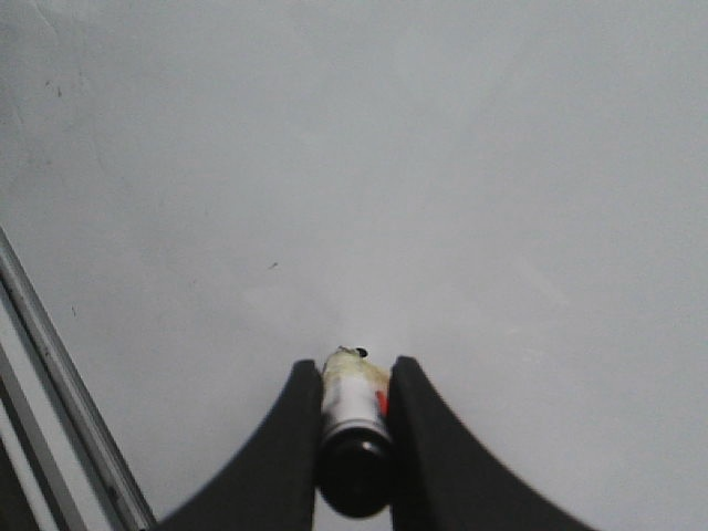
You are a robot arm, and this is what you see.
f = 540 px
Depth estimate for pixel (273, 41), please. In cm, please.
23.8
Estimate how far from the lens pixel (197, 241) is. In cm, please.
26.3
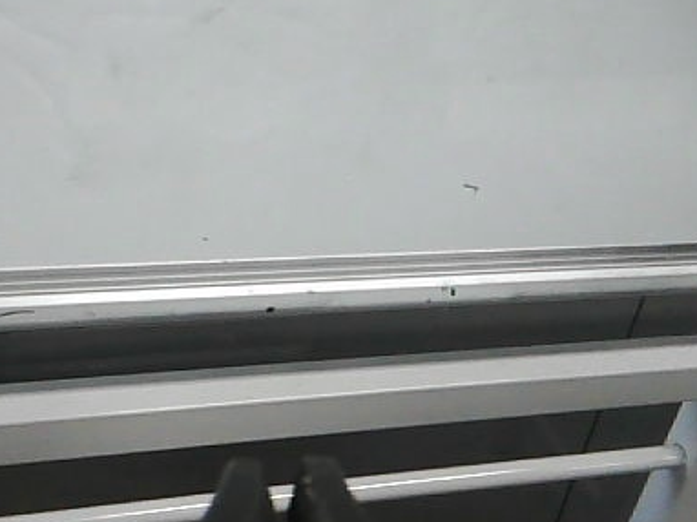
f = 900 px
Depth estimate for pixel (491, 188), please. In cm, please.
29.3
Estimate how far from the lens pixel (601, 287) is. In cm, please.
32.5
